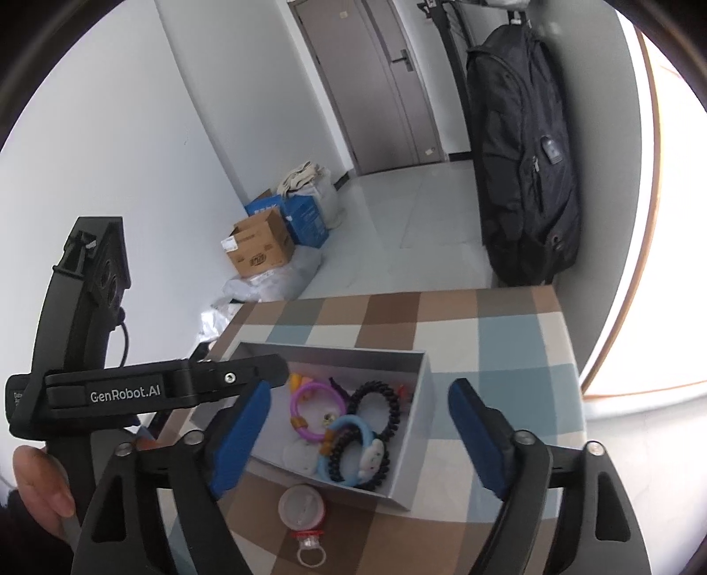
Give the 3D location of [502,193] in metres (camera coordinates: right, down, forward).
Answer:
(0.211, -0.170, 0.342)

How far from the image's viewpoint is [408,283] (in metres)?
1.02

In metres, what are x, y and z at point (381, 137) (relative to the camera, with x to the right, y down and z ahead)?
(0.186, -1.517, 2.088)

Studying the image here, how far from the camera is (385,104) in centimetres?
184.0

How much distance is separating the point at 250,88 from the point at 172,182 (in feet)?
2.94

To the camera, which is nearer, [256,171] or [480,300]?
[480,300]

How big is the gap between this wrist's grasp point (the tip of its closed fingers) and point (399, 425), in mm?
96

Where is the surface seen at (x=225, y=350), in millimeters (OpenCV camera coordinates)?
(-191, 60, 348)

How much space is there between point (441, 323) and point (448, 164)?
2.23 meters

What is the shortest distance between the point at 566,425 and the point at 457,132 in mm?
2409

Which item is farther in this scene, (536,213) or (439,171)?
(439,171)

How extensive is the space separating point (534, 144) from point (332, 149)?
2.29 m

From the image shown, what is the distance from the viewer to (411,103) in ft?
5.83

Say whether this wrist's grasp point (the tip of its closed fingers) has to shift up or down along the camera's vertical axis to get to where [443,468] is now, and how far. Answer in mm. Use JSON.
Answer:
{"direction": "down", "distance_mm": 78}

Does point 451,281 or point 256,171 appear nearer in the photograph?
point 451,281

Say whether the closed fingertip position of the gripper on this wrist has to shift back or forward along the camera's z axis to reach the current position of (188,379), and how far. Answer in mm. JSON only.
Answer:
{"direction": "back", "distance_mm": 41}

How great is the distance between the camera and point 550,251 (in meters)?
0.32

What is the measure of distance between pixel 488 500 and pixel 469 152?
8.155ft

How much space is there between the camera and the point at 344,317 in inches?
12.79

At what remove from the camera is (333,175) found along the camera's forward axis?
7.116 ft

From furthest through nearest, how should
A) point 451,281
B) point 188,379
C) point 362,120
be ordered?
point 362,120
point 451,281
point 188,379

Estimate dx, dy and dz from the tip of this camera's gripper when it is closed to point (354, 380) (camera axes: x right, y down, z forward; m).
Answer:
(-0.006, 0.023, 0.091)

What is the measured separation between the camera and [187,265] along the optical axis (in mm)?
987

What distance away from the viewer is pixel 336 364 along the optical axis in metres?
0.22

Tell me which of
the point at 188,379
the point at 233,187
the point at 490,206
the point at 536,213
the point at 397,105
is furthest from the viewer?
the point at 397,105

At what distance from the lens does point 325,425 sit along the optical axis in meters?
0.22

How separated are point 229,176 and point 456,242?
1170mm
